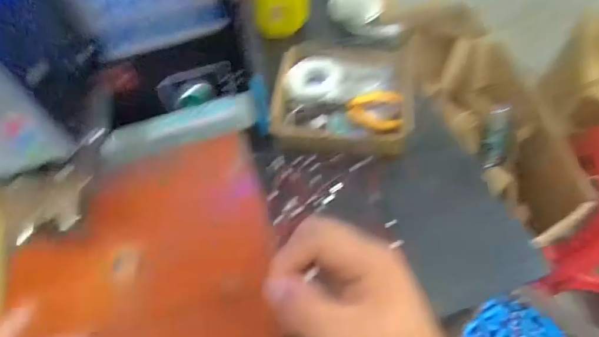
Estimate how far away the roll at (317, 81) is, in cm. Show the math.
Edges: (283, 78), (342, 78)
Physical span ≈ 8.0 cm
Apparent span = 342 - 283 = 59 px
Focal length ≈ 370 px
Distance = focal length × physical span / apparent span = 370 × 8.0 / 59 = 50.2 cm
